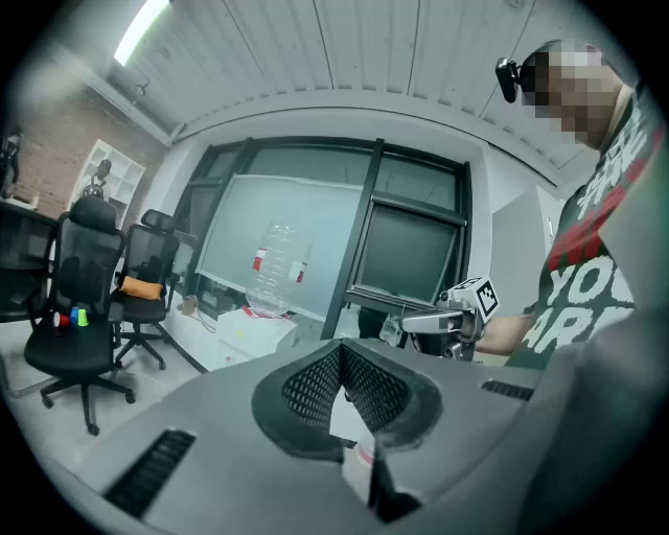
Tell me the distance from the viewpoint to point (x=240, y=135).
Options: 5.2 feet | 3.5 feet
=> 5.2 feet
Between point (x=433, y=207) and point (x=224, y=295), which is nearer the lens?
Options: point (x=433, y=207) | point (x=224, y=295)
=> point (x=433, y=207)
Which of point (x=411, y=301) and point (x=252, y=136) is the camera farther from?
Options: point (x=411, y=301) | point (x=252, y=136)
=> point (x=252, y=136)
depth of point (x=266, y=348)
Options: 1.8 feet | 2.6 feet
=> 1.8 feet
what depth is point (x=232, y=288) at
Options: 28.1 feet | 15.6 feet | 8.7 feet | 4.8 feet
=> 4.8 feet
